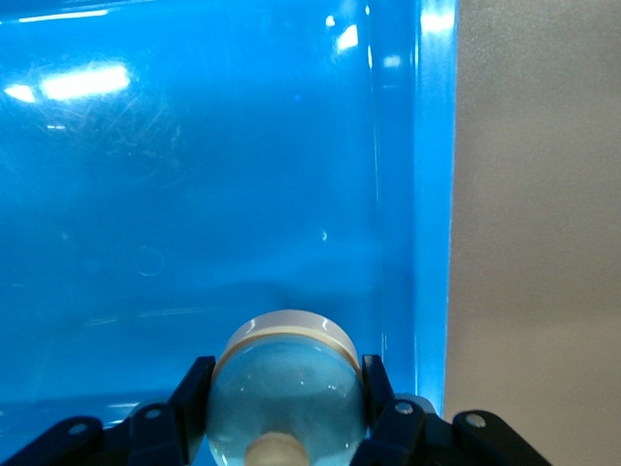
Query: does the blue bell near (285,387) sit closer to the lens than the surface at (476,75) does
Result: yes
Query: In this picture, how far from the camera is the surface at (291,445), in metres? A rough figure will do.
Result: 0.11 metres
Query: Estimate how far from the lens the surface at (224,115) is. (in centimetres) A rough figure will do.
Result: 16 centimetres
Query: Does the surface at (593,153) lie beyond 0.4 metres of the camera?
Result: no
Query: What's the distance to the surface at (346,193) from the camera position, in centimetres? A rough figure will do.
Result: 17 centimetres
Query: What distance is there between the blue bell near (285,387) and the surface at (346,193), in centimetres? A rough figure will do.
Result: 9 centimetres
